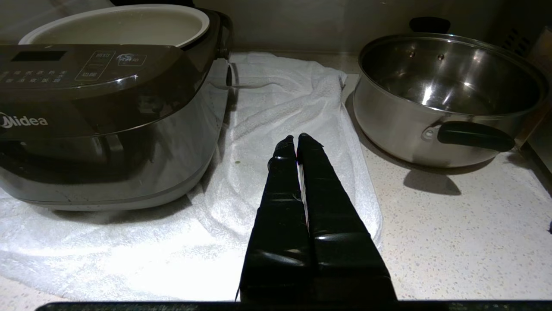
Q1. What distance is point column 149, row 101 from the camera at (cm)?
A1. Around 24.0 cm.

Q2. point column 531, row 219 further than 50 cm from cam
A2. No.

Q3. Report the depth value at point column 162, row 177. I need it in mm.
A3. Around 292 mm.

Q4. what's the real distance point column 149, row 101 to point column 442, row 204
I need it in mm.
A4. Around 371 mm.

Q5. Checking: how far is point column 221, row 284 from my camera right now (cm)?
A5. Around 29.3 cm.

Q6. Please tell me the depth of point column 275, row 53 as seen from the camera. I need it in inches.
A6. Around 24.3 in.

